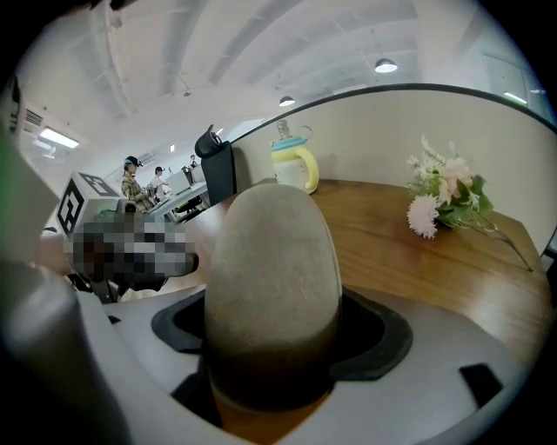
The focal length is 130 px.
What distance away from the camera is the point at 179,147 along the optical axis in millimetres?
3304

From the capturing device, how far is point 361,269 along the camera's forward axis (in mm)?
146

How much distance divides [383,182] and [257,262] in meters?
0.419

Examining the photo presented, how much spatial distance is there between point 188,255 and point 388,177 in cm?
46.6

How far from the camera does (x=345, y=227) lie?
0.218 meters

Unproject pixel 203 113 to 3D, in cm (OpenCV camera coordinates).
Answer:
(-235.8, -341.1, 315.7)

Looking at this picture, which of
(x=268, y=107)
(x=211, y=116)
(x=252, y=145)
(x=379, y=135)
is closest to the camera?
(x=379, y=135)

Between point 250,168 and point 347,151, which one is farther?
point 250,168

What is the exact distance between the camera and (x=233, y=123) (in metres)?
3.819

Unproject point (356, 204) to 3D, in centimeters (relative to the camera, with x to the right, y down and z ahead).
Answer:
(17.5, -3.5, 26.5)

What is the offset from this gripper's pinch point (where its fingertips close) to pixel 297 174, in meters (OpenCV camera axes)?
(0.059, -0.175, 0.227)

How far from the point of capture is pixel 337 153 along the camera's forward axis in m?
0.376

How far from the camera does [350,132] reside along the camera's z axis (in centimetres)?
31.4

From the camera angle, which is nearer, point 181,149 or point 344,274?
point 344,274

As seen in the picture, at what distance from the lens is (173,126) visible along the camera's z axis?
2.846 meters

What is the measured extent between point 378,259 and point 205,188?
5.310ft

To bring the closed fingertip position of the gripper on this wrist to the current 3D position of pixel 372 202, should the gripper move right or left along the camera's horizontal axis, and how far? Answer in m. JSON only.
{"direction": "right", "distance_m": 0.216}

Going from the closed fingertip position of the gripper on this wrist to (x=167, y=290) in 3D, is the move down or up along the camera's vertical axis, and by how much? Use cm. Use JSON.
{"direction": "down", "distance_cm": 8.5}

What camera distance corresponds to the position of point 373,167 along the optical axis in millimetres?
313

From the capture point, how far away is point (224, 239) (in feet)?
0.245

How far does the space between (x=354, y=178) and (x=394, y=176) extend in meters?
0.121

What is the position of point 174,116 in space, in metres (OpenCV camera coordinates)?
(-3.082, -3.109, 2.700)

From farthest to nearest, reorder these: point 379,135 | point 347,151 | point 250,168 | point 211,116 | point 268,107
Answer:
1. point 268,107
2. point 211,116
3. point 250,168
4. point 347,151
5. point 379,135

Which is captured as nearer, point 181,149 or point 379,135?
point 379,135

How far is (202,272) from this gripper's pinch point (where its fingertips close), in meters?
0.184

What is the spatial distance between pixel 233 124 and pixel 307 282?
207.27 inches
